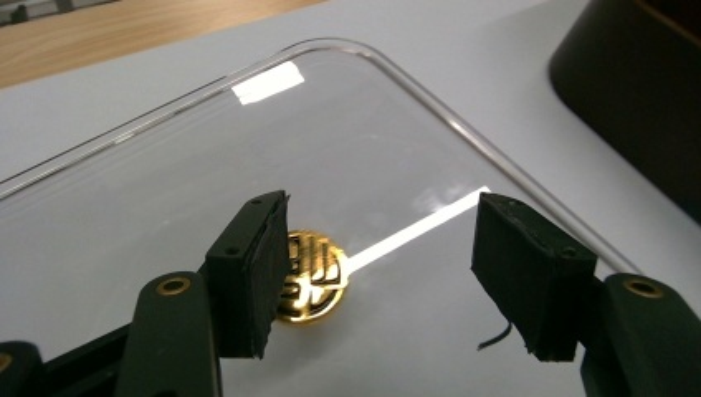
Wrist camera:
> Depth estimate for pixel 271,83, please. Round it. Reply in plain English.
Looks like 8 in.
> What's the range from the camera to the small gold emblem at 319,275? Round it. Reply in plain English.
That's 5 in.
> Please tell me the depth of pixel 447,291 as seen from the camera. Round it. Reply in plain English.
6 in from the camera.
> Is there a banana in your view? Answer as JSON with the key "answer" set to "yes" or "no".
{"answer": "no"}
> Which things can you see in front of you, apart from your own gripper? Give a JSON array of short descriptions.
["round shiny object with a raised pattern", "clear plastic tray or lid", "thin white strip", "dark object with a rounded corner", "small dark curved strand"]
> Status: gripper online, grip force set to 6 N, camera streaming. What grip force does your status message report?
The reported grip force is 6 N.
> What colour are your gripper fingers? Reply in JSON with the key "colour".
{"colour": "black"}
> Give me the depth of pixel 435,227. Round it. Reply in plain English.
7 in or so.
